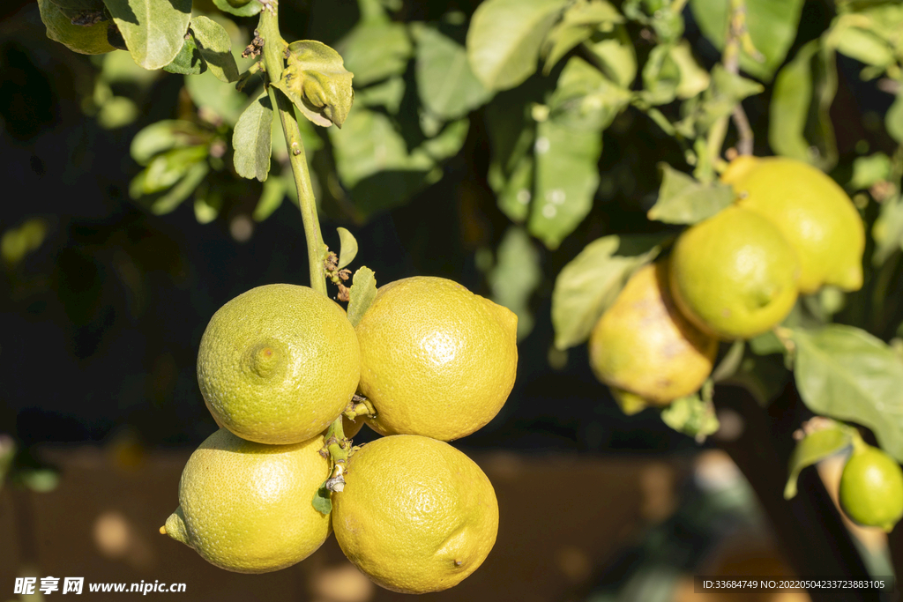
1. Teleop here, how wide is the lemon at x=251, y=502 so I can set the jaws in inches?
2.5 in
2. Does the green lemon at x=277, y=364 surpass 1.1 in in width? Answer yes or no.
yes
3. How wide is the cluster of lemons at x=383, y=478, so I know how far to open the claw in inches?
5.7 in
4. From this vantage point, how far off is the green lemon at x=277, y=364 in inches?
14.7 in
